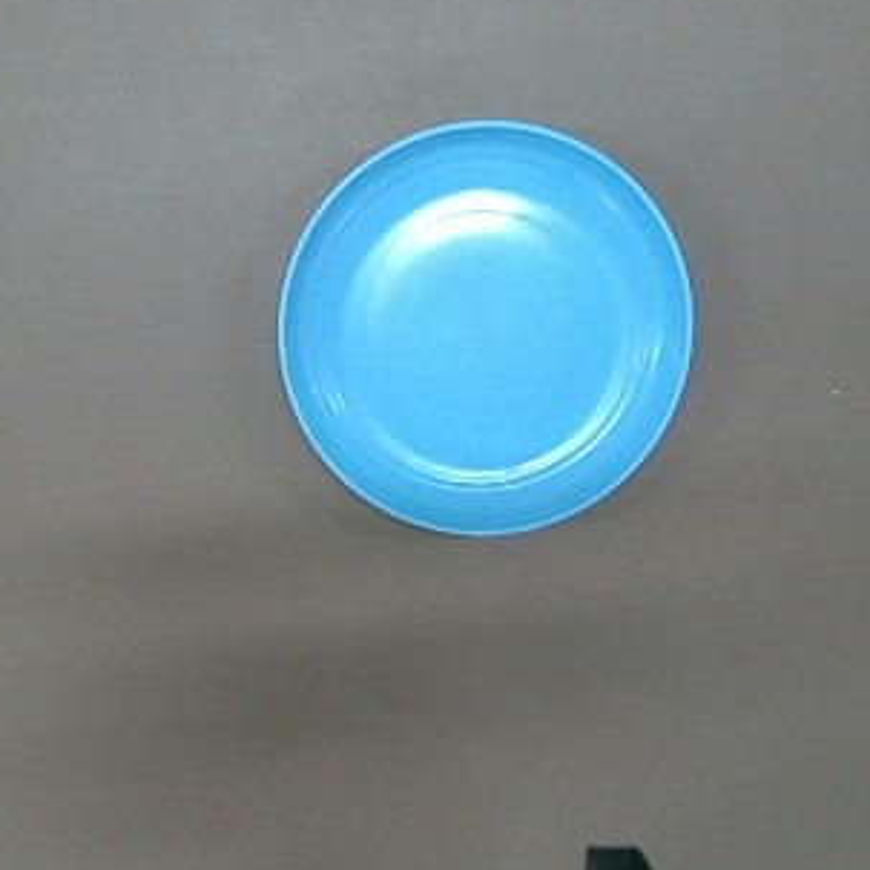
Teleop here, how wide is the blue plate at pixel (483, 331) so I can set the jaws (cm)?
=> 19.5 centimeters
